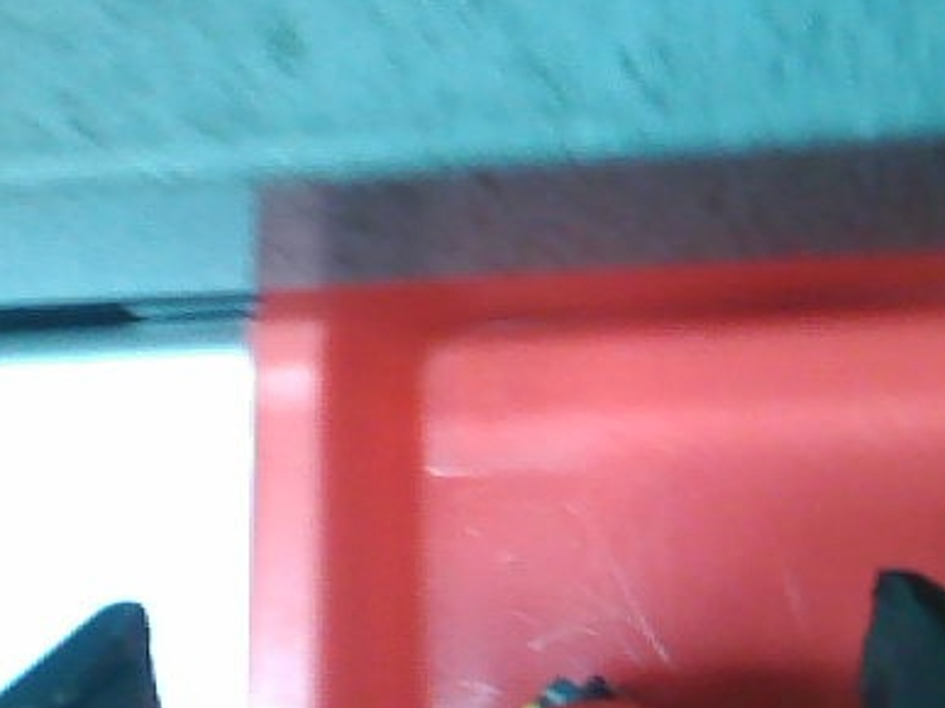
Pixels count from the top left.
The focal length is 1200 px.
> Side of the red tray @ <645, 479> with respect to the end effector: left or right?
Right, that's it.
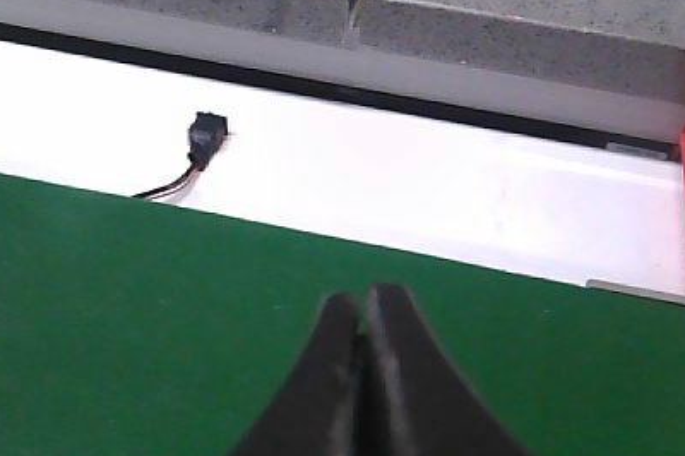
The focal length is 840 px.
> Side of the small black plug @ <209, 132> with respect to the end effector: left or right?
Left, that's it.
